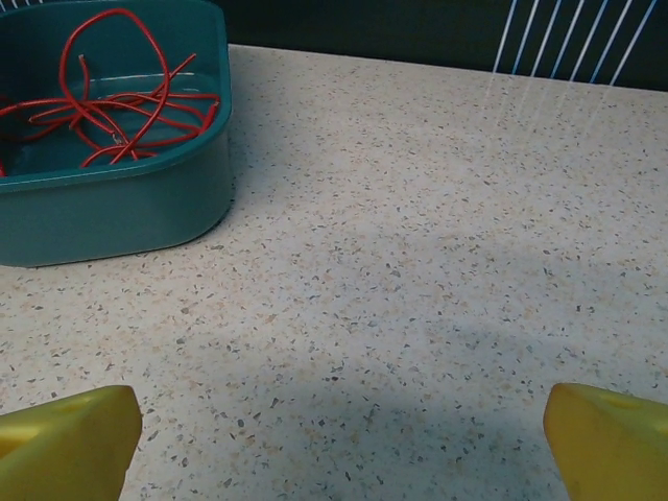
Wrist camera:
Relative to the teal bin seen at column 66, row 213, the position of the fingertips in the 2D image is lower.
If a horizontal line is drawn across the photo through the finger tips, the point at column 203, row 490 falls below it.
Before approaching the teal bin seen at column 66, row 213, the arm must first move 4.9 inches left and 0.3 inches up.
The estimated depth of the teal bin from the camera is 7.3 inches.
